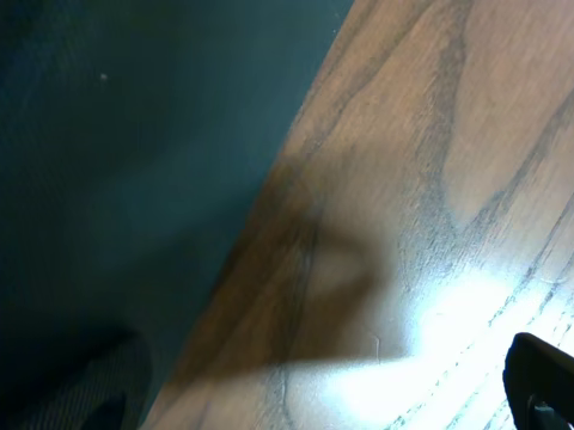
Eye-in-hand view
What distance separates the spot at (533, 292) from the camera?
About 133 millimeters.
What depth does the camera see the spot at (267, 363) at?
134 millimeters, roughly.
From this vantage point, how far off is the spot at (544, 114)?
Its depth is about 132 millimeters.
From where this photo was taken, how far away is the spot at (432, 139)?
I'd say 133 millimeters.
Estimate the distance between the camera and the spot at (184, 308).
129 millimeters from the camera.
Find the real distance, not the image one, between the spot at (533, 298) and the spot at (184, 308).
It comes to 123 millimeters.
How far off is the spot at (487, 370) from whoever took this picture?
Roughly 133 millimeters from the viewpoint.
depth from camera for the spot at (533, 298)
133 millimeters, roughly.
